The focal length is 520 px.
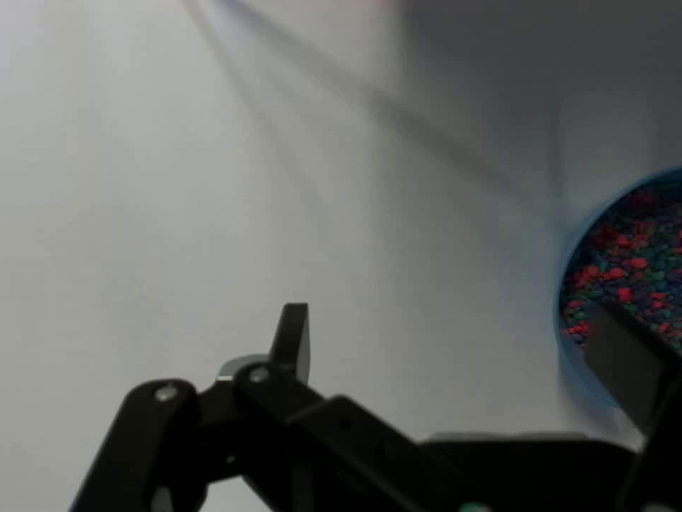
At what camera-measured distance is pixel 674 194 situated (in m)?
0.367

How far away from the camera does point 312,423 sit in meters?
0.091

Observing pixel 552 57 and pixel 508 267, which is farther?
pixel 508 267

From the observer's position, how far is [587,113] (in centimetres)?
35.4

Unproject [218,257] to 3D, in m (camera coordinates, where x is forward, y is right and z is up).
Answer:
(0.388, -0.090, -0.001)

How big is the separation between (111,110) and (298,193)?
0.451 feet

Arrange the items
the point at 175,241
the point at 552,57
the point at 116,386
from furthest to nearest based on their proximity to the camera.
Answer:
the point at 116,386, the point at 175,241, the point at 552,57

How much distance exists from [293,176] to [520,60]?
0.562ft

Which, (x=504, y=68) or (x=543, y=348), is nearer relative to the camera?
(x=504, y=68)

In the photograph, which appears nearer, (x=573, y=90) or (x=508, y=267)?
(x=573, y=90)

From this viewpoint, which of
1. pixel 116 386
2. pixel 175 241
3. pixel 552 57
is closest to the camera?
pixel 552 57

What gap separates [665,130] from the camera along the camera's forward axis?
356 millimetres

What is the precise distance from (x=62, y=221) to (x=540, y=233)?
348 millimetres

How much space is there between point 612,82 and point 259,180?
0.250 meters

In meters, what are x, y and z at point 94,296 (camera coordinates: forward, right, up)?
(0.399, -0.186, -0.030)

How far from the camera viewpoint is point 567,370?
413 millimetres

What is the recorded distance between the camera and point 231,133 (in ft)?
1.188

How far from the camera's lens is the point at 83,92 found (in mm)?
356

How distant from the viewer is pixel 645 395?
0.416 ft

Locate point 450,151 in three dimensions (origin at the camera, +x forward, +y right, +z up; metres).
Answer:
(0.363, 0.076, 0.073)

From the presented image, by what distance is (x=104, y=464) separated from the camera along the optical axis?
89 mm

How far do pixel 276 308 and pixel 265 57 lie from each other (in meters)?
0.180

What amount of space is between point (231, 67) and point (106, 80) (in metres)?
0.085
